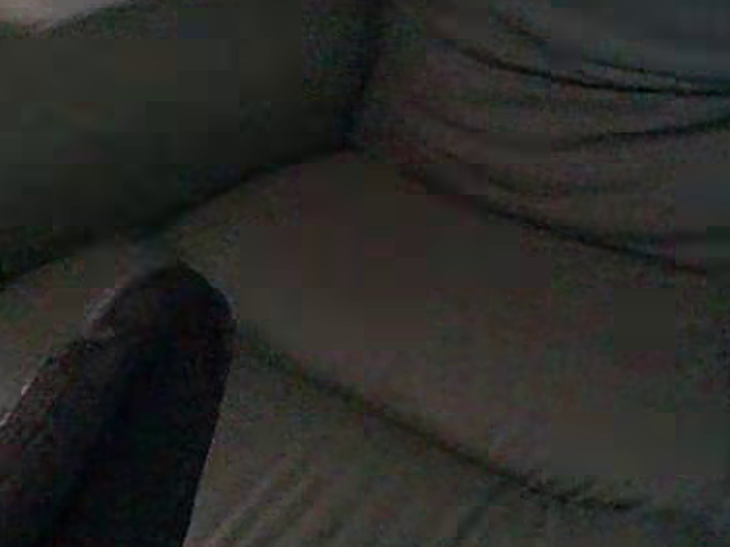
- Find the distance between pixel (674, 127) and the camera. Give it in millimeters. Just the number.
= 721
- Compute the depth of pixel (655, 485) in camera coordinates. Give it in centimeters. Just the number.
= 54.2
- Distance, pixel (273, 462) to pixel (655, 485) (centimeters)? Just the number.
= 26.9
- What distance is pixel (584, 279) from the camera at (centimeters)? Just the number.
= 72.5
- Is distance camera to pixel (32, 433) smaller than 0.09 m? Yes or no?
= yes
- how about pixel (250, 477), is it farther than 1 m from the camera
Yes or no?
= no
